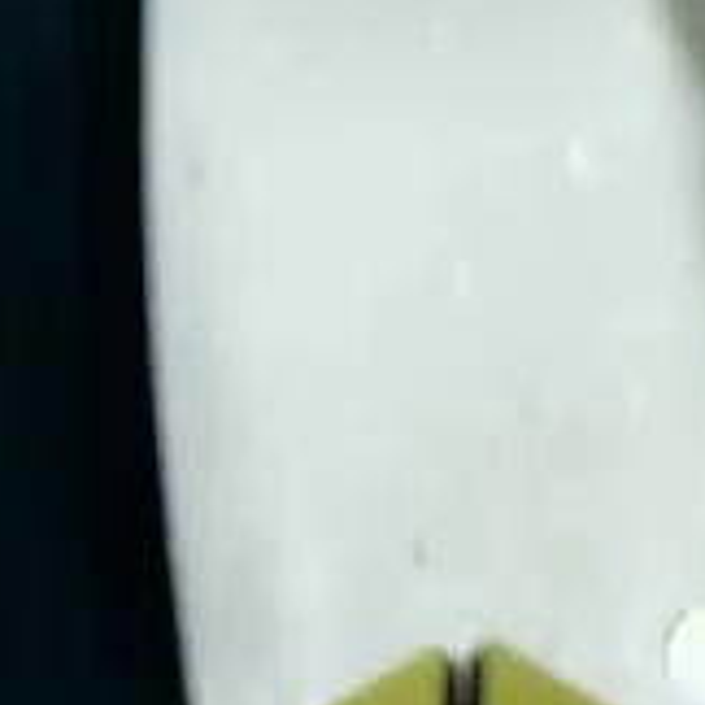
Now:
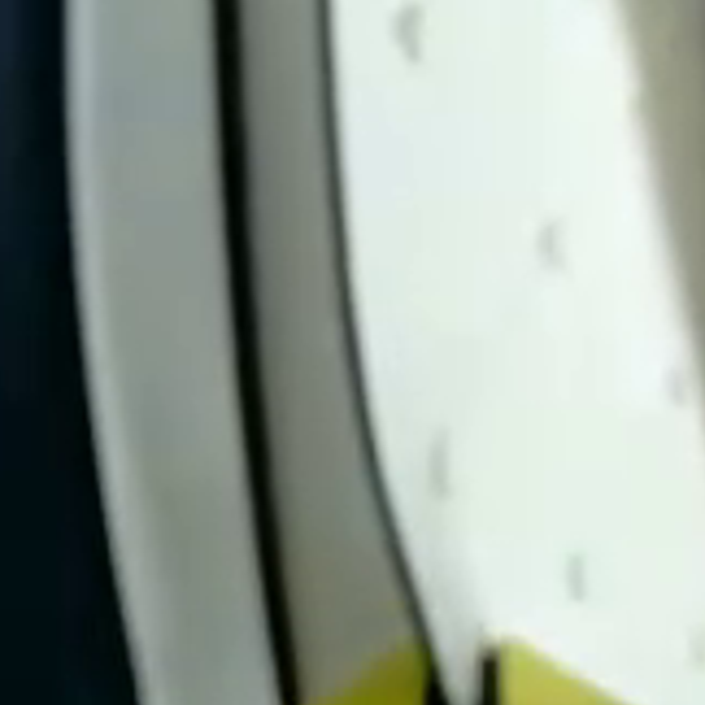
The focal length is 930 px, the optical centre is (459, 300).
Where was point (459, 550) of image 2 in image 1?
[264, 435]
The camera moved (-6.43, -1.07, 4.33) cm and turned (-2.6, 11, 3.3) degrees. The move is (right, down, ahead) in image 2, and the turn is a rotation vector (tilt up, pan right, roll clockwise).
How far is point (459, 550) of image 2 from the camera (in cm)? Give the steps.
Same point in image 1: (264, 435)
Lens distortion: small
Corrected for the turn = (264, 435) rotated by (2.6, -11, -3.3) degrees = (77, 416)
Disparity in x = 77 - 459 = -382 px
Pixels from centre = 77 - 459 = -382 px
Depth = (focal length × move right - pixels from centre × move ahead) / disparity = (930 × (-6.43) - (-382) × 4.33) / (-382) = (-5979.9 - (-1654.06)) / (-382) = -4325.84 / (-382) = 11.3 cm
